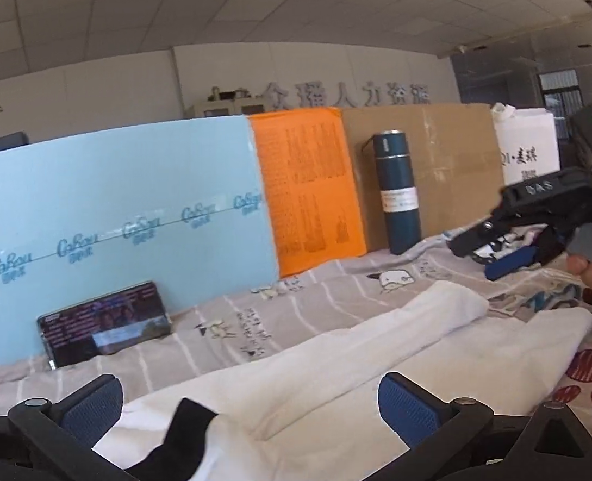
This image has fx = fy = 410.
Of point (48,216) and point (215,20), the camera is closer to point (48,216).
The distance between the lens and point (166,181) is 522 millimetres.
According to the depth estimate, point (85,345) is 417 millimetres from the camera.
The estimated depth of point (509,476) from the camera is 57 millimetres.
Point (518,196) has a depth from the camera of 263 millimetres.
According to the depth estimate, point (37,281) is 406 millimetres from the camera.
